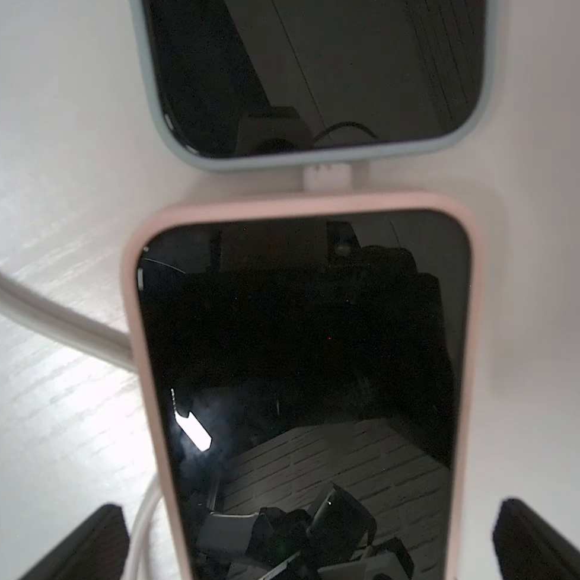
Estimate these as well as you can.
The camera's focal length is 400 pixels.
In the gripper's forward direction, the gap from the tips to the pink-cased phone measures 2.5cm.
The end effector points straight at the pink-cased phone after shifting 0.2cm to the right and 6.3cm up.
